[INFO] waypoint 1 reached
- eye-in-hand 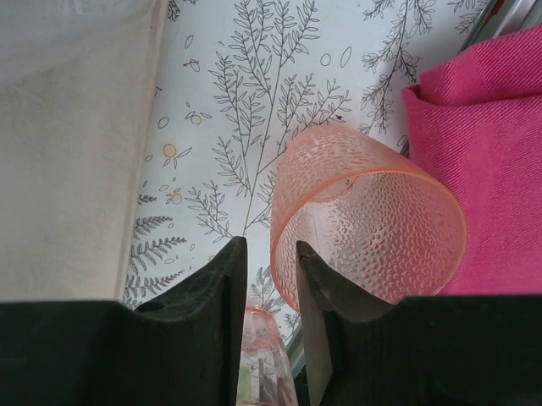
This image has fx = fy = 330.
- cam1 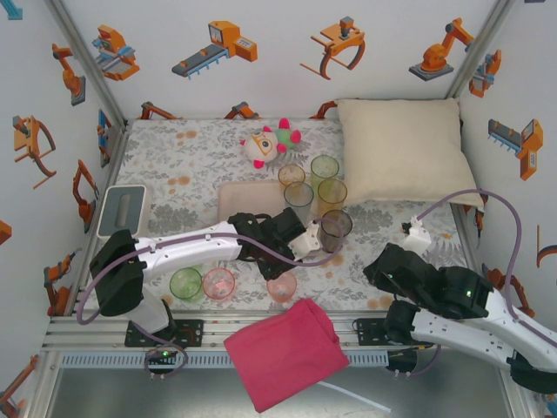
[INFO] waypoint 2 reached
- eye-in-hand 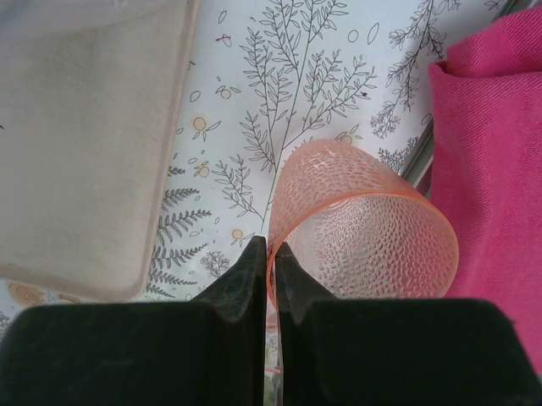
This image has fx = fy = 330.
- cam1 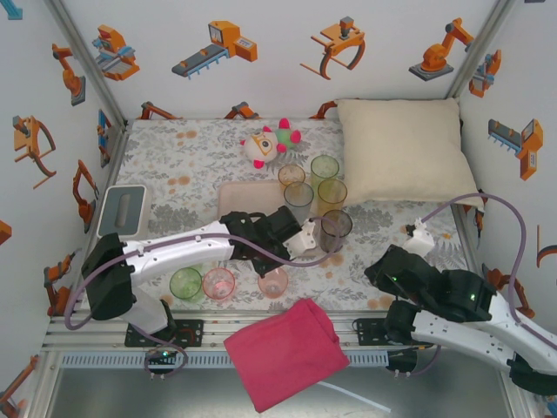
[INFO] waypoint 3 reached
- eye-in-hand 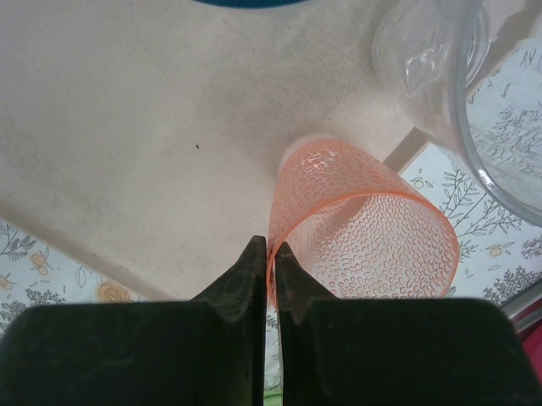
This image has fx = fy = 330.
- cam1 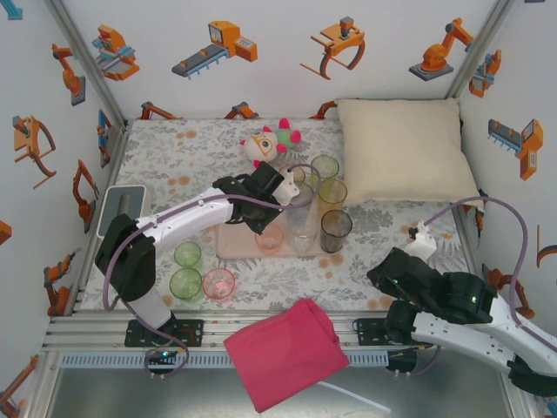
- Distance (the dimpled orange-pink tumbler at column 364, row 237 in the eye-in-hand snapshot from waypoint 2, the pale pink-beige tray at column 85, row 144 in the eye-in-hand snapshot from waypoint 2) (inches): 7.4
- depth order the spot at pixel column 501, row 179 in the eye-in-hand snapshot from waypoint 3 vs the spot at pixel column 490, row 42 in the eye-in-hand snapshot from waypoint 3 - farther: spot at pixel column 501, row 179 in the eye-in-hand snapshot from waypoint 3
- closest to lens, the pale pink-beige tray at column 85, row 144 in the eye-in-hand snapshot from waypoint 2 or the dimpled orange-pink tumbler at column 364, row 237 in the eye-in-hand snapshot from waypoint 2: dimpled orange-pink tumbler
